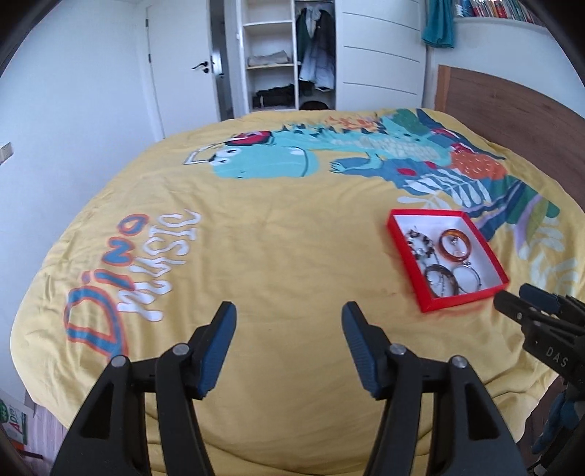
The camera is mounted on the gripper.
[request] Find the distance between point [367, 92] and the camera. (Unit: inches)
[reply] about 51.2 inches
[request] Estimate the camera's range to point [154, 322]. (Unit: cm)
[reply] about 27.1 centimeters
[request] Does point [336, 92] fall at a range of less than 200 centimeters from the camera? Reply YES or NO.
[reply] YES
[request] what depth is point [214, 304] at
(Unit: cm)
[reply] about 30.4 centimeters
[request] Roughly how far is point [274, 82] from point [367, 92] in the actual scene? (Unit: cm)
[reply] about 78.3 centimeters
